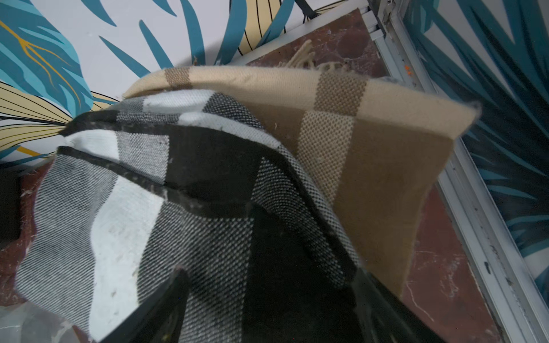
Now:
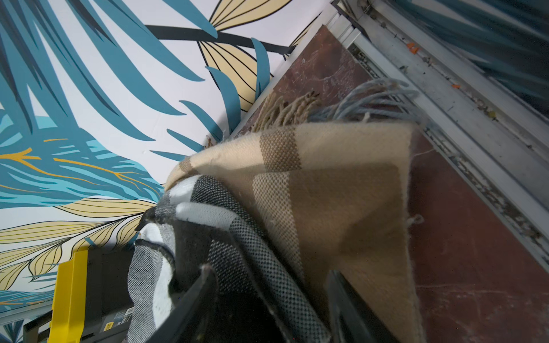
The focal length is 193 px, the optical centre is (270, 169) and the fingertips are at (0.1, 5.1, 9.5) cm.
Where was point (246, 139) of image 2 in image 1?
[298, 72]
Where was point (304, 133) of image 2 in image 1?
[377, 86]
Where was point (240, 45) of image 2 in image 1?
out of view
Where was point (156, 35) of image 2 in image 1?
out of view
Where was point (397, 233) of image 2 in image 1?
[421, 192]
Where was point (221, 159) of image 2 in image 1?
[248, 83]
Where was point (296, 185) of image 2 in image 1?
[361, 130]
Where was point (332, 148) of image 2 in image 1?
[403, 108]
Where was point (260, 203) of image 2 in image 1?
[307, 139]
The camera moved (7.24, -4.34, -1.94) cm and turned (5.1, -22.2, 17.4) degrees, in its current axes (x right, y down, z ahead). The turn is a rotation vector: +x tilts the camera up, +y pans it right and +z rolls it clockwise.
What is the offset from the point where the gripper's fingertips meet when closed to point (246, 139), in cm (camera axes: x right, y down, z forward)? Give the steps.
In image 1: (298, 72)
Lens distortion: small
Corrected for the turn = (298, 72) rotated by (-5.1, 22.2, -17.4) degrees = (347, 68)
Shift in x = 347 - 246 = 101 px
Pixels from centre = 347 - 270 = 77 px
Depth = (focal length · move right - pixels from centre · move ahead) / shift = (193 · 7.24 - 77 · (-1.94)) / 101 = (1397.32 - (-149.38)) / 101 = 1546.7 / 101 = 15.3 cm
Right of the camera ≈ -1.9 cm
Down from the camera ≈ -2.2 cm
Offset = (right, down, depth) - fingertips = (-1.9, -2.2, 15.3) - (0.1, 5.1, 9.5) = (-2.0, -7.3, 5.8) cm
Between the fingers? no
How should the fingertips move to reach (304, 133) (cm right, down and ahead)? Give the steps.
In image 1: (377, 86)
Lens distortion: small
Corrected for the turn = (377, 86) rotated by (-5.1, 22.2, -17.4) degrees = (456, 33)
Shift in x = 456 - 304 = 152 px
Pixels from centre = 456 - 270 = 186 px
Depth = (focal length · move right - pixels from centre · move ahead) / shift = (193 · 7.24 - 186 · (-1.94)) / 152 = (1397.32 - (-360.84)) / 152 = 1758.16 / 152 = 11.6 cm
Right of the camera ≈ 2.1 cm
Down from the camera ≈ -2.0 cm
Offset = (right, down, depth) - fingertips = (2.1, -2.0, 11.6) - (0.1, 5.1, 9.5) = (2.0, -7.1, 2.1) cm
Between the fingers? no
